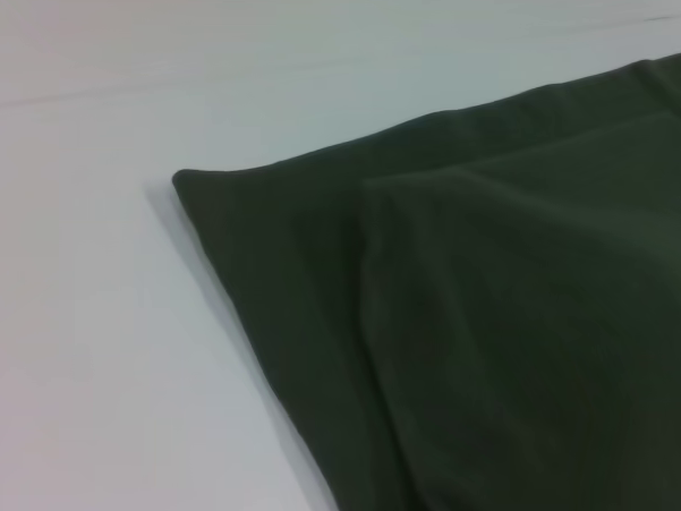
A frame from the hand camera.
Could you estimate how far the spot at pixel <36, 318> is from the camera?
25.2cm
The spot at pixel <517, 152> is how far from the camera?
33.3cm
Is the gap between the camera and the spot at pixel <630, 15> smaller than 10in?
No
